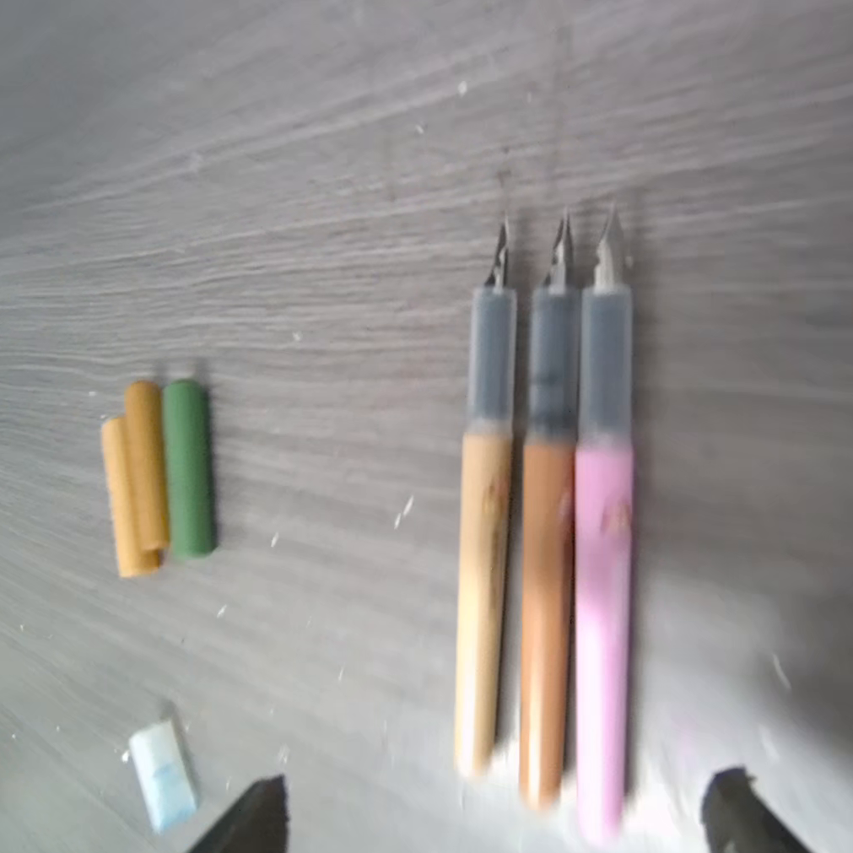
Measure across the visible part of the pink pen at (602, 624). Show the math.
Actual span ≈ 12.8 cm
Edges: (600, 842), (607, 221)
Span in pixels = √((607 - 600)² + (842 - 221)²) = 621 px
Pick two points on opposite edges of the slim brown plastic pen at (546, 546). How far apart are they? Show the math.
Actual span ≈ 12.0 cm
Edges: (539, 808), (556, 238)
Span in pixels = √((556 - 539)² + (808 - 238)²) = 570 px
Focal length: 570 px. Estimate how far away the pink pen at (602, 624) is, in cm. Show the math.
Distance = focal length × actual span / span in pixels = 570 × 12.8 / 621 = 11.7 cm
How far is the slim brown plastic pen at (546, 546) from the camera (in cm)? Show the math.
Distance = focal length × actual span / span in pixels = 570 × 12.0 / 570 = 12.0 cm
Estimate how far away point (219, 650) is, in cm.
21.1
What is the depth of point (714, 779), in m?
0.093
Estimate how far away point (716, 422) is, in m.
0.111
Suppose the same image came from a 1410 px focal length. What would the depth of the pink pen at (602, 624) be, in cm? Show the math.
Distance = focal length × actual span / span in pixels = 1410 × 12.8 / 621 = 29.1 cm
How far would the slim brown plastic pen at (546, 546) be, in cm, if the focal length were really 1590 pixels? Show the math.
Distance = focal length × actual span / span in pixels = 1590 × 12.0 / 570 = 33.5 cm
